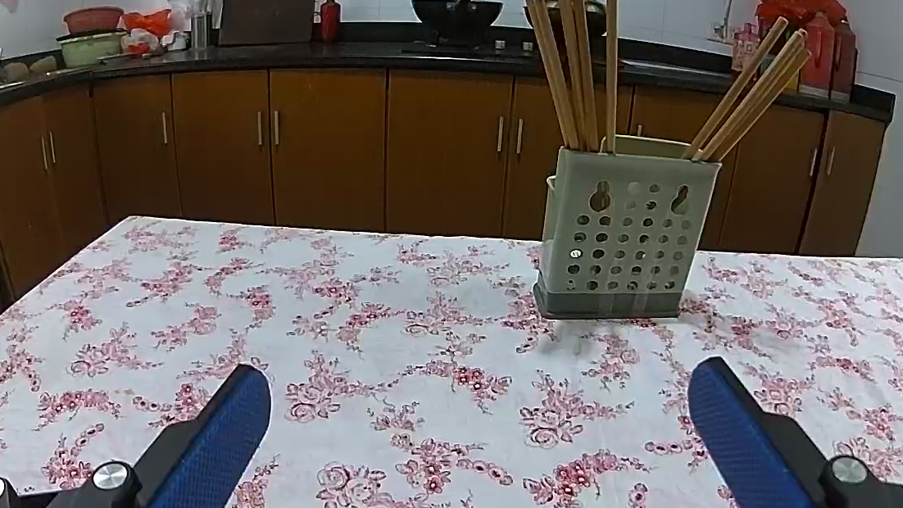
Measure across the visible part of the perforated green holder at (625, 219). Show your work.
Actual span ≈ 15.4 cm
Opposite edges: (615, 318), (638, 137)
Span in pixels = √((638 − 615)² + (318 − 137)²) = 182 px
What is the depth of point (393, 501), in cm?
22.4
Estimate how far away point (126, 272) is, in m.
0.391
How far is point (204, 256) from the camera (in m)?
0.446
